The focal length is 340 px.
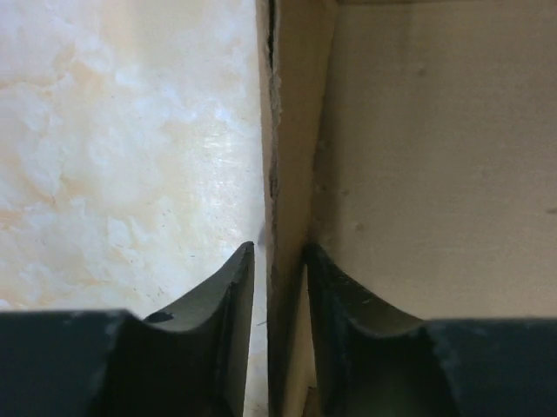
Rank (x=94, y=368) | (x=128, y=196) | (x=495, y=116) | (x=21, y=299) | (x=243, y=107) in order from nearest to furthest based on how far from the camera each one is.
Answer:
1. (x=94, y=368)
2. (x=495, y=116)
3. (x=243, y=107)
4. (x=128, y=196)
5. (x=21, y=299)

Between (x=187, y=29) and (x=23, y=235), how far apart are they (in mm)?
155

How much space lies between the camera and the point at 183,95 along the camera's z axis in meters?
0.141

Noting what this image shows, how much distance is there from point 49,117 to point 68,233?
0.204 feet

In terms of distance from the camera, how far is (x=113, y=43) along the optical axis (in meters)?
0.141

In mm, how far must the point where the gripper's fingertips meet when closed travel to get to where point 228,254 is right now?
31

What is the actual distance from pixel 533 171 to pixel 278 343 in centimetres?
11.0

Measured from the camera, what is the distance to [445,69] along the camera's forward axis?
115mm

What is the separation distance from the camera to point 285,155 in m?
0.105

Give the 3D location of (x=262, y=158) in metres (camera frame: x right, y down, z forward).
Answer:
(-0.009, -0.021, 0.141)

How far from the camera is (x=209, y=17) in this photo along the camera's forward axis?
0.419ft

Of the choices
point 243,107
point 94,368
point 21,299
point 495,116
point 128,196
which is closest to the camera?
point 94,368

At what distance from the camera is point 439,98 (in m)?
0.118

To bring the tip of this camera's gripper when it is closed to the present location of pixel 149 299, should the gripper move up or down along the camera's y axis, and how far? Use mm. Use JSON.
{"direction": "down", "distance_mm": 31}

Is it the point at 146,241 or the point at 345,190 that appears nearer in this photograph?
the point at 345,190

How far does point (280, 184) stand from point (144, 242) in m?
0.101

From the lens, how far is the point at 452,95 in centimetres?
11.7

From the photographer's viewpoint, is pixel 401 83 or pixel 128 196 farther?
pixel 128 196

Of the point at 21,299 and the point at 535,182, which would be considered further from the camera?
the point at 21,299

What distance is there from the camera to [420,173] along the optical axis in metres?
0.129

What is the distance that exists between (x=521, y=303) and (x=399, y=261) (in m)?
0.051

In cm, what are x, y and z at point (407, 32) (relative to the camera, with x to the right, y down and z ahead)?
(4.2, -6.0, 11.4)

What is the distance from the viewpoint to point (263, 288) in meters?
0.168

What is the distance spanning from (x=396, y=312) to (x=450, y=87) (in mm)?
83

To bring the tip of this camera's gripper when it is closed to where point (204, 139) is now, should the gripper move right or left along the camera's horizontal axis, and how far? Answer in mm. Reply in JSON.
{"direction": "left", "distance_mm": 35}

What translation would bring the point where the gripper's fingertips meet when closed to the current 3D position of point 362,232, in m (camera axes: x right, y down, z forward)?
(0.032, -0.009, -0.007)

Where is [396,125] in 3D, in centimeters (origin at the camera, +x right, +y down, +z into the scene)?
(4.2, -3.1, 12.5)
